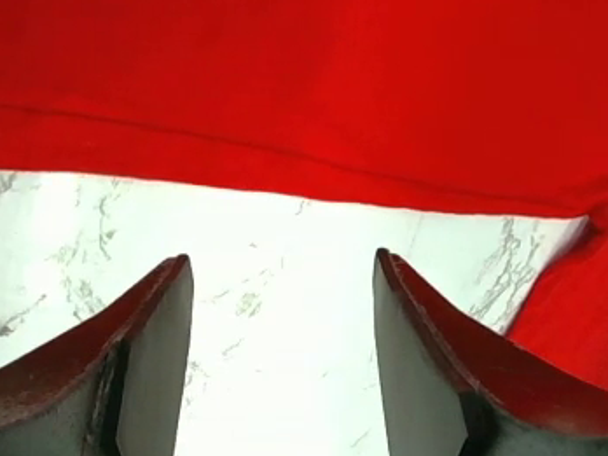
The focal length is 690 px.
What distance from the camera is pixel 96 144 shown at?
0.21 metres

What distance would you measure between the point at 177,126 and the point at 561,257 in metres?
0.25

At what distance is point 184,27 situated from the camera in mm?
212

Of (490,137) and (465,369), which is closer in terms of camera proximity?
(465,369)

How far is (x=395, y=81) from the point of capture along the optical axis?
0.27 m

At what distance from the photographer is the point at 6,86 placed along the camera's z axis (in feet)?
0.63

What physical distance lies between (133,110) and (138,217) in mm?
41

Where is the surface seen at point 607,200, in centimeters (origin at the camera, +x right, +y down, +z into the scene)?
(16.6, -1.6, 37.9)

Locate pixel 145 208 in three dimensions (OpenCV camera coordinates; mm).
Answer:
(-55, -7, 238)

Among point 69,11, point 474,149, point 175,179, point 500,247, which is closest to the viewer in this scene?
point 69,11

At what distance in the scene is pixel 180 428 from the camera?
298 mm

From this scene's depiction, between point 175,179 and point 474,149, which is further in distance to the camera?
point 474,149

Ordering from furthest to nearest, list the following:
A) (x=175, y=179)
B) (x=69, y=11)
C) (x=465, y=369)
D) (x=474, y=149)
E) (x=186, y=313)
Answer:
(x=474, y=149) → (x=175, y=179) → (x=69, y=11) → (x=186, y=313) → (x=465, y=369)

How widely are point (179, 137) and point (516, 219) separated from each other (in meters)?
0.20

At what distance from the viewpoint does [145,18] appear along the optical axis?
0.670 feet

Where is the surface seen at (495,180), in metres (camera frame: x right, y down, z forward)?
(0.090, -0.023, 0.325)

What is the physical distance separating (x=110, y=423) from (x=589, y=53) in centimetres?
30.1

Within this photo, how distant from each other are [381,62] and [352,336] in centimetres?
13.4

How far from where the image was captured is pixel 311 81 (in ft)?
0.81

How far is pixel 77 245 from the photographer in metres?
0.23

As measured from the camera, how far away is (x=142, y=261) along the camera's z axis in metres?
0.25

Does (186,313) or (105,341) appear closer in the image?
(105,341)

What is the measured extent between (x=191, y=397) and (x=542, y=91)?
208mm
